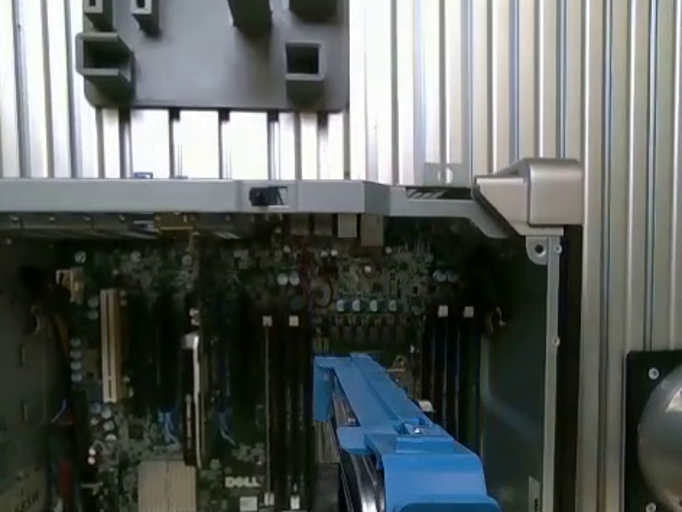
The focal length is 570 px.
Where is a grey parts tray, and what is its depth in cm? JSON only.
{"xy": [182, 32], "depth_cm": 44.6}
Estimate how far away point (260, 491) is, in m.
0.46
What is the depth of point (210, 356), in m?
0.45
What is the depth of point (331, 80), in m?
0.46
